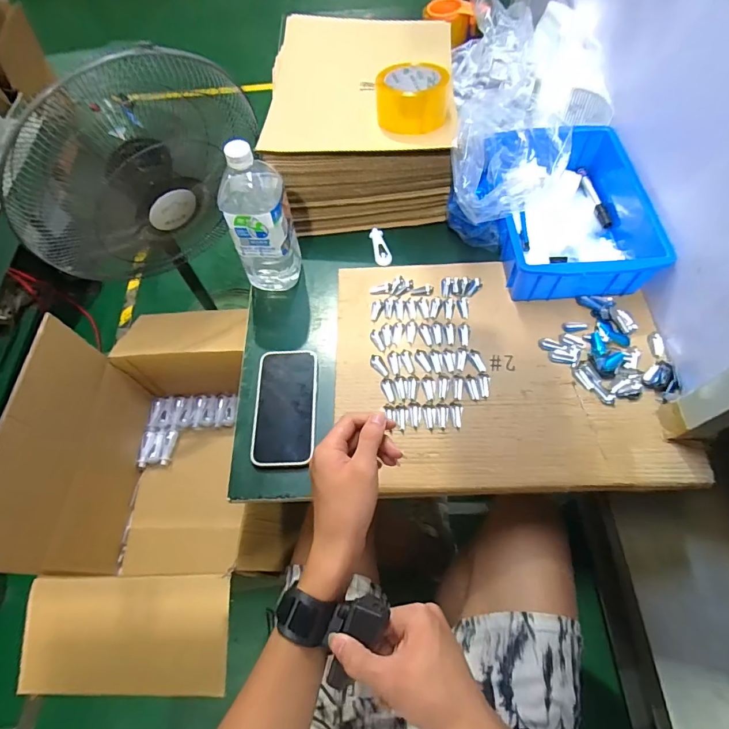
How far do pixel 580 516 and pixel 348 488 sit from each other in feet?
3.25

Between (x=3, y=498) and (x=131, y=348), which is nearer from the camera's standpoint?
(x=3, y=498)

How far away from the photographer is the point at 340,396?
58.8cm

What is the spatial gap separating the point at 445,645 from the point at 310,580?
120 mm

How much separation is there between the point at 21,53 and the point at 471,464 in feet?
6.80

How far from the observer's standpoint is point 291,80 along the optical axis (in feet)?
2.31

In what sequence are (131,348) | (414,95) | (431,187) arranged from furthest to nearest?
1. (131,348)
2. (431,187)
3. (414,95)

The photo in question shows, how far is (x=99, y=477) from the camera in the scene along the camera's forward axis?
0.79 m

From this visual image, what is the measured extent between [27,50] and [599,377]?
2.13 m

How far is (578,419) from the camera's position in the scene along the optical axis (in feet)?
1.82

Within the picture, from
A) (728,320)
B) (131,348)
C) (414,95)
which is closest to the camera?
(728,320)

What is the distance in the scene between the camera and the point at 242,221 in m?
0.55

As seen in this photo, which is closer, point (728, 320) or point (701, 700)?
point (728, 320)

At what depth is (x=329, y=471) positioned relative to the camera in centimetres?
37.7

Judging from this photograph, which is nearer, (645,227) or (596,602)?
(645,227)

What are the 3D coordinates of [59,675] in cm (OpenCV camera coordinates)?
(-45.8, 46.6, 64.2)

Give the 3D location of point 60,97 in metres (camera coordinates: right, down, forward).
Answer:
(-0.529, -0.465, 0.745)

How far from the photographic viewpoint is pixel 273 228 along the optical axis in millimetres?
559

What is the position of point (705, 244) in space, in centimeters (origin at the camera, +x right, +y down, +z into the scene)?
(41.7, -14.7, 52.4)

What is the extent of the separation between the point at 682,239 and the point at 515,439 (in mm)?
339

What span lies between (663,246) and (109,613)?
969 millimetres

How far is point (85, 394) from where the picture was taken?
2.503 ft

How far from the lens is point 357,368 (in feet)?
1.98
